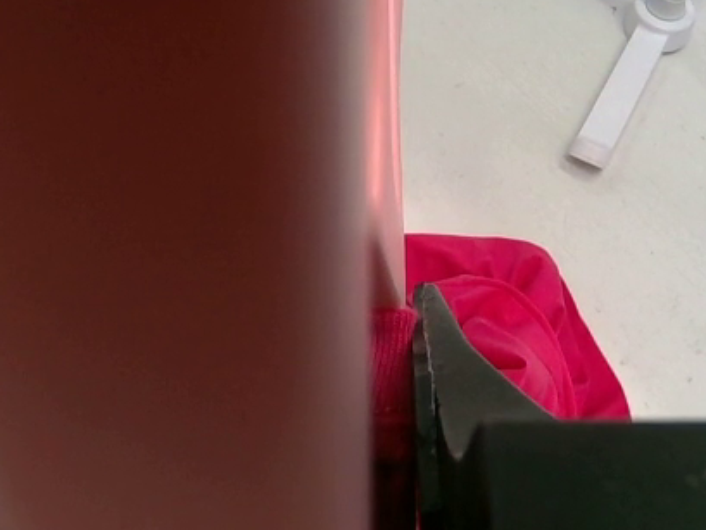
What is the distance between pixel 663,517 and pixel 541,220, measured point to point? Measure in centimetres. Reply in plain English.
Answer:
The distance is about 48.9 centimetres.
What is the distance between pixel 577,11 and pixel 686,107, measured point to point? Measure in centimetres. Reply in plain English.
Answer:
The distance is about 13.4 centimetres.
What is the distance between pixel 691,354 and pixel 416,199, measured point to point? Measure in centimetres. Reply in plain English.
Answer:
The distance is about 22.6 centimetres.
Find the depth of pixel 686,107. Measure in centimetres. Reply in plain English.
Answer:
Approximately 54.4 centimetres.
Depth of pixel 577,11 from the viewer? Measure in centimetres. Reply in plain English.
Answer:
Roughly 58.8 centimetres.
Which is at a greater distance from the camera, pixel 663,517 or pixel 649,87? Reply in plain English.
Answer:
Farther: pixel 649,87
